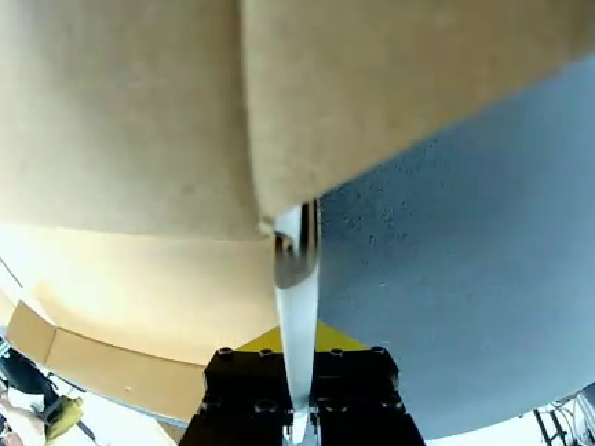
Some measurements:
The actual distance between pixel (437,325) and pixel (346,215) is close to 3.6 in.
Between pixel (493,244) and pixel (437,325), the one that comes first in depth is pixel (493,244).
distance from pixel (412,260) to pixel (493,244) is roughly 1.9 in
